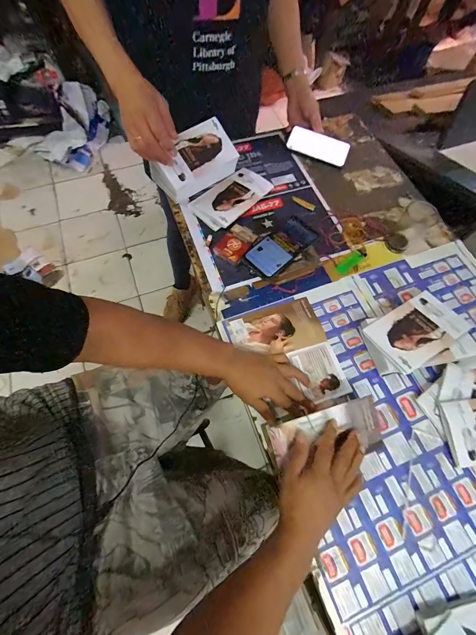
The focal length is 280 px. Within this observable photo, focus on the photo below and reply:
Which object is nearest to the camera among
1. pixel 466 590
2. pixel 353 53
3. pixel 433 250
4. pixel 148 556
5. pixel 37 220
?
pixel 148 556

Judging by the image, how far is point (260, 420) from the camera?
1.587ft

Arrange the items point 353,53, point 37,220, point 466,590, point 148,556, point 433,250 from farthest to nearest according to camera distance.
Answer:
point 353,53 → point 37,220 → point 433,250 → point 466,590 → point 148,556

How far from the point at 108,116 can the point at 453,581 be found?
2.319 m

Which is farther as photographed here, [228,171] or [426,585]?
[228,171]

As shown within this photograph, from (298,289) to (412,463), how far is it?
0.361 m

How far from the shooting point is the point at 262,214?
2.175 ft

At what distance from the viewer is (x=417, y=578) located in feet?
1.327

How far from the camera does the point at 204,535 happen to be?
0.394 m

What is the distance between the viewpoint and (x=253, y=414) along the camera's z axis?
488 millimetres

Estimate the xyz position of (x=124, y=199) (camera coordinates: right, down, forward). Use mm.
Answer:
(-667, -693, 1654)

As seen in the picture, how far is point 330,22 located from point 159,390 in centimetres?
247.3

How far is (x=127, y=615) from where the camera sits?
33.9cm

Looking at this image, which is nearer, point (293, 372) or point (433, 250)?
point (293, 372)

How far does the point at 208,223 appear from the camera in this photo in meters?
0.638

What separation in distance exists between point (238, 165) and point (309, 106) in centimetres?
25.6

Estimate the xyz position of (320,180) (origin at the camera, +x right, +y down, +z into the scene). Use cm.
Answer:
(21.0, -34.9, 71.8)

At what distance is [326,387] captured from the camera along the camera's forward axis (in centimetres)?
50.9

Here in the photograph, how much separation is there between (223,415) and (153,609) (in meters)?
0.822

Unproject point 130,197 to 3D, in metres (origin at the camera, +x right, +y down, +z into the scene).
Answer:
(-0.634, -0.708, 1.659)

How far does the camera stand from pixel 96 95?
5.269ft

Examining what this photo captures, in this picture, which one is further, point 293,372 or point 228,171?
point 228,171
